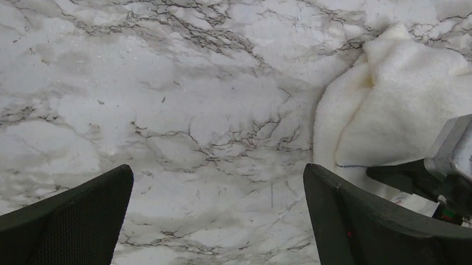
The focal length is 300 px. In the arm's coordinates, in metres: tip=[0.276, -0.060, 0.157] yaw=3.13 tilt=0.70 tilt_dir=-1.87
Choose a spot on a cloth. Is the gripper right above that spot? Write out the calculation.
Cloth: pixel (409, 87)
Where the gripper would land: (186, 121)
Error right in the image ~ 0.202 m
Error up in the image ~ 0.035 m
Image right, in the arm's axes = (cos(yaw), sin(yaw)) = (cos(3.13), sin(3.13)) = (-1.000, 0.012)
Image up, in the arm's axes = (-sin(yaw), cos(yaw)) = (-0.012, -1.000)
Move = error right * image right + error up * image up = 0.202 * (-1.000, 0.012) + 0.035 * (-0.012, -1.000) = (-0.202, -0.033) m
Goal = tip + move = (0.276, -0.060) + (-0.202, -0.033) = (0.074, -0.093) m
Distance to move = sqrt((-0.202)**2 + (-0.033)**2) = 0.205 m
Lined up (within 0.02 m)? 0.205 >= 0.02, so no
